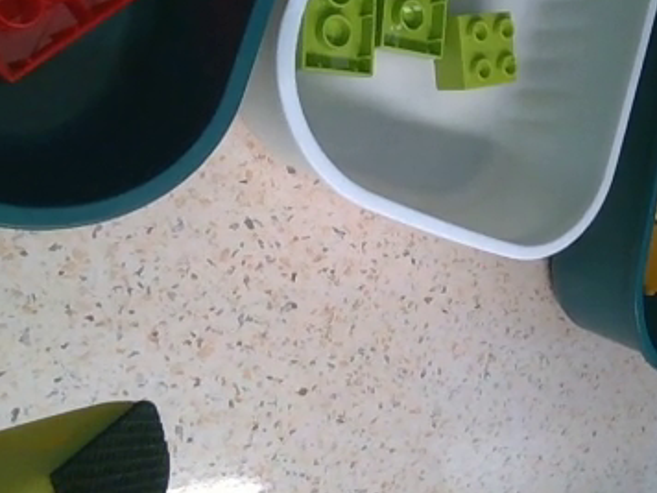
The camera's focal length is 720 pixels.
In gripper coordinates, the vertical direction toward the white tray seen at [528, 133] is down.
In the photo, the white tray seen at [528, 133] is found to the right of the gripper.
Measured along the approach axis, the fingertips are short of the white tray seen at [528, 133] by 24.1 centimeters.
